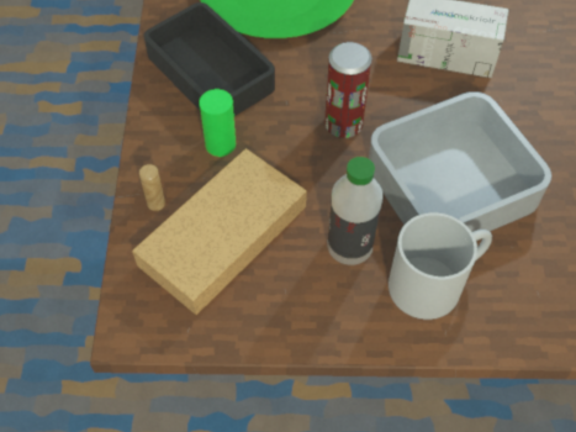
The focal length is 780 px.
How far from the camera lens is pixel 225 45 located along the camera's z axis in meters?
1.170

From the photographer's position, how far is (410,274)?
866mm

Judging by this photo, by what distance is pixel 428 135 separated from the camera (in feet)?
3.533

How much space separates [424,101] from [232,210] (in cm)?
33.7

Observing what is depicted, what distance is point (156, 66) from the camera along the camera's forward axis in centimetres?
115.0

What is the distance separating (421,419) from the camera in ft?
5.990

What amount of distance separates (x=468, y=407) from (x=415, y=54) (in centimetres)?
100.8

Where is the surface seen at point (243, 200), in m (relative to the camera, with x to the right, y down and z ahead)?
(-0.056, -0.019, 0.974)

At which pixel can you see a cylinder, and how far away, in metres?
(217, 122), 1.000 metres

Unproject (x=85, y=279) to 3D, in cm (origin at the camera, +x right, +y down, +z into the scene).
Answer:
(-53.0, 16.6, 201.9)

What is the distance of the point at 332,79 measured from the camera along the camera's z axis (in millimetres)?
991

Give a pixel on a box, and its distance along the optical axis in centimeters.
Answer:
[220,230], 95.0 centimeters

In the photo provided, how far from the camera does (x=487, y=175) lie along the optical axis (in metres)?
1.040

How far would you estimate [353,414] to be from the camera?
1.830m

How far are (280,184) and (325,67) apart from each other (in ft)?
0.815

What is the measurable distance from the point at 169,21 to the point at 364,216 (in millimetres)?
469
